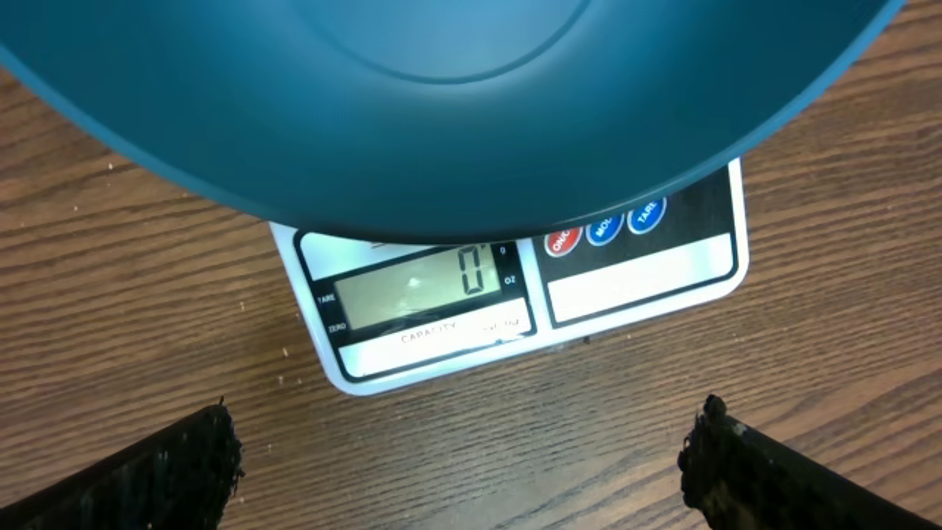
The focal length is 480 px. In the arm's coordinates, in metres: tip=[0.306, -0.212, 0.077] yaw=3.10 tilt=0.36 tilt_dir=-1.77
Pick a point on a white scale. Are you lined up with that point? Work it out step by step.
White scale: pixel (646, 273)
Spot straight below the gripper: (458, 345)
Error right in the image ≈ 0.064 m
Error up in the image ≈ 0.026 m
Image right, in the arm's axes = (cos(yaw), sin(yaw)) = (cos(3.10), sin(3.10)) = (-0.999, 0.042)
Image up, in the arm's axes = (-sin(yaw), cos(yaw)) = (-0.042, -0.999)
Move = error right * image right + error up * image up = 0.064 * (-0.999, 0.042) + 0.026 * (-0.042, -0.999) = (-0.065, -0.023) m
Goal = tip + move = (0.306, -0.212) + (-0.065, -0.023) = (0.241, -0.235) m
Length of the move = sqrt((-0.065)^2 + (-0.023)^2) = 0.069 m
Lined up (within 0.02 m)? 0.069 >= 0.02, so no
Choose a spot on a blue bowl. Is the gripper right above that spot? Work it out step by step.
Blue bowl: pixel (440, 89)
Spot straight below the gripper: (458, 345)
Error right in the image ≈ -0.006 m
Error up in the image ≈ 0.082 m
Image right, in the arm's axes = (cos(yaw), sin(yaw)) = (cos(3.10), sin(3.10)) = (-0.999, 0.042)
Image up, in the arm's axes = (-sin(yaw), cos(yaw)) = (-0.042, -0.999)
Move = error right * image right + error up * image up = -0.006 * (-0.999, 0.042) + 0.082 * (-0.042, -0.999) = (0.003, -0.082) m
Goal = tip + move = (0.306, -0.212) + (0.003, -0.082) = (0.309, -0.294) m
Length of the move = sqrt(0.003^2 + (-0.082)^2) = 0.082 m
Lined up (within 0.02 m)? 0.082 >= 0.02, so no
